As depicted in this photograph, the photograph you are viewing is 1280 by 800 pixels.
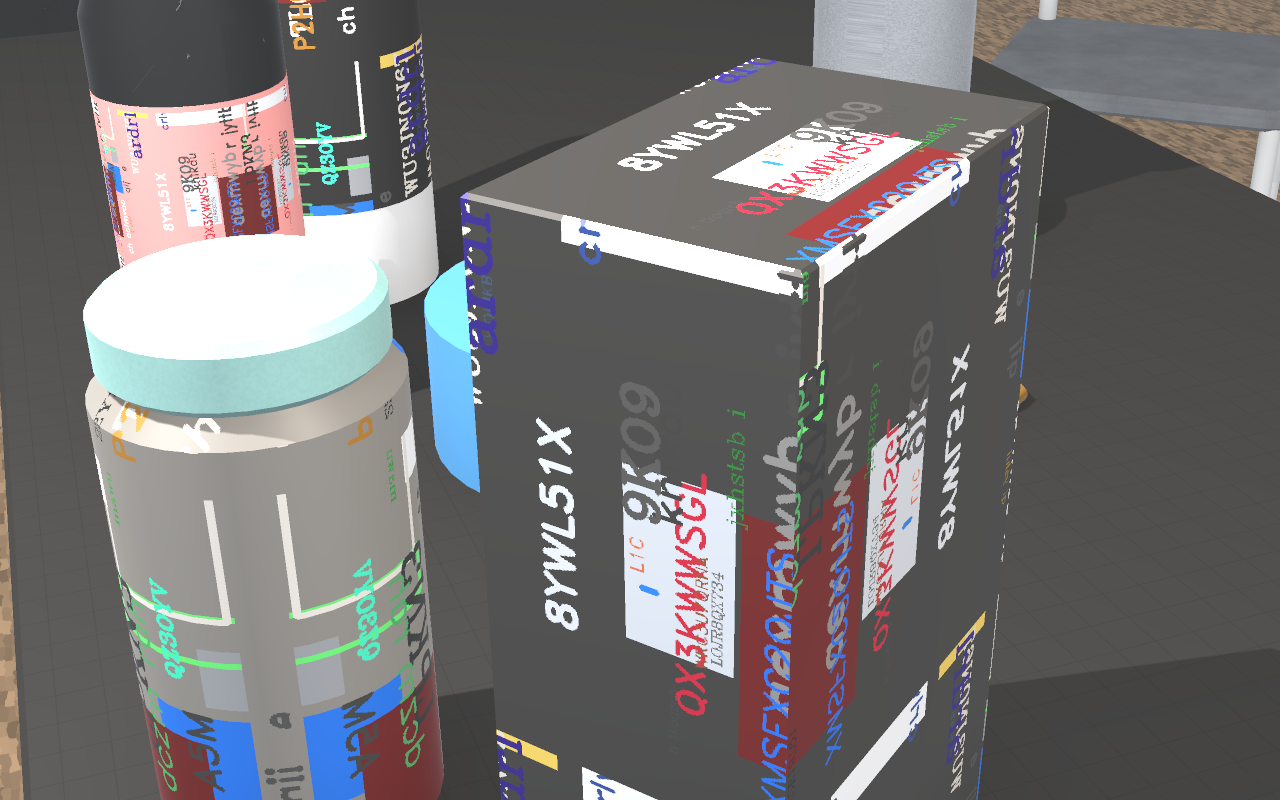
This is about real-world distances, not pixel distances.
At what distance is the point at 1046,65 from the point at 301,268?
2241 mm

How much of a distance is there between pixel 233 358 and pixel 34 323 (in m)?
0.367

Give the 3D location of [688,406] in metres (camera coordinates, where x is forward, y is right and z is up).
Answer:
(0.253, 0.008, -0.001)

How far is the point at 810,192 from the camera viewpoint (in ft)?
0.855

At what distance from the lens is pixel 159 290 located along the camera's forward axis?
12.64 inches

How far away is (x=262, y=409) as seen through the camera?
0.998 feet

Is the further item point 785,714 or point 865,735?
point 865,735

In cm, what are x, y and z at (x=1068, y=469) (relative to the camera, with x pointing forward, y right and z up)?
(51.7, 13.6, -2.2)

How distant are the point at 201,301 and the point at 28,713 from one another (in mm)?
156

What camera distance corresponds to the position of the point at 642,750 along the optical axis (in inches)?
11.45

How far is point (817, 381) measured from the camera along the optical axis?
0.802 feet

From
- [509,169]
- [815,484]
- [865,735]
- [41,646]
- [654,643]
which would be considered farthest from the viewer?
[509,169]

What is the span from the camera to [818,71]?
0.321 metres

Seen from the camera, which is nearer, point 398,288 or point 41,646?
point 41,646

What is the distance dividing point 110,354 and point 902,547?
0.494ft

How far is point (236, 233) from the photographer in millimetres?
508

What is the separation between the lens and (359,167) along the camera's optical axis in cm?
60.9

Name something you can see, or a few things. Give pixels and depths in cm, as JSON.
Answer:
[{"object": "jar", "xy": [267, 520], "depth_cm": 31.1}]
